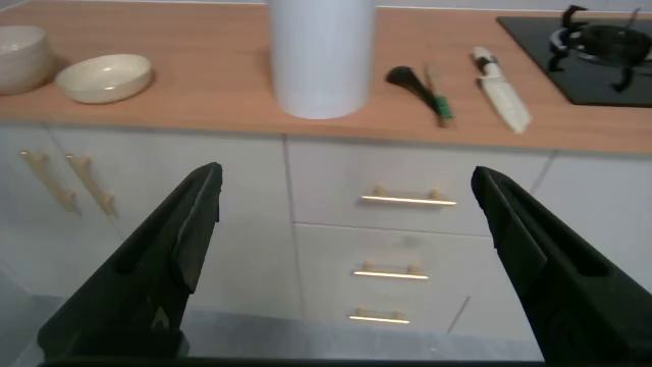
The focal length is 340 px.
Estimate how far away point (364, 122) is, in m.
0.436
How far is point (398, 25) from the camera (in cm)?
69.6
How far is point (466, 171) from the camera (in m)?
0.467
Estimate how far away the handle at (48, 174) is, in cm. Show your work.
Physical size ≈ 11.7 cm
Edges: (32, 154), (75, 207)
Size in the image = √((75 − 32)² + (207 − 154)²) = 68 px
Depth = focal length × physical size ÷ size in the image = 340 × 11.7 ÷ 68 = 58.5 cm
